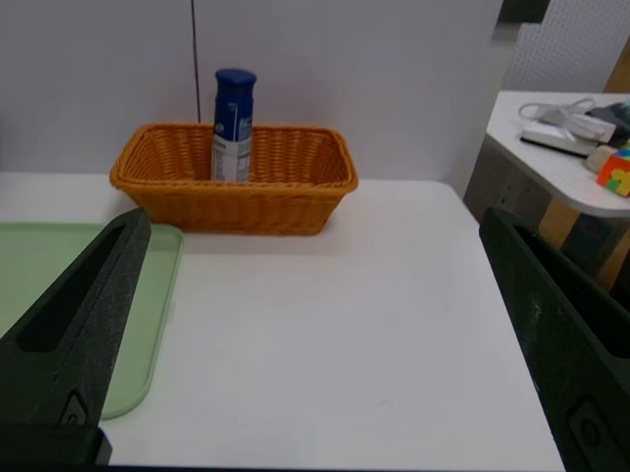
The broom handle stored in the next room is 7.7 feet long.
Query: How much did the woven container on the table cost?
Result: I can't tell its price from a photo.
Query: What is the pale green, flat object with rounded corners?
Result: A tray
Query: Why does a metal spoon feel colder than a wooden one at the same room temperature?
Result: Metal conducts heat away from your hand faster than wood does.
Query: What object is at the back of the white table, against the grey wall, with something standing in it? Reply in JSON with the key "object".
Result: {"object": "basket"}
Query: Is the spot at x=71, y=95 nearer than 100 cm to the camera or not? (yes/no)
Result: Yes
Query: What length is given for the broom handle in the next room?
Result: 7.7 feet
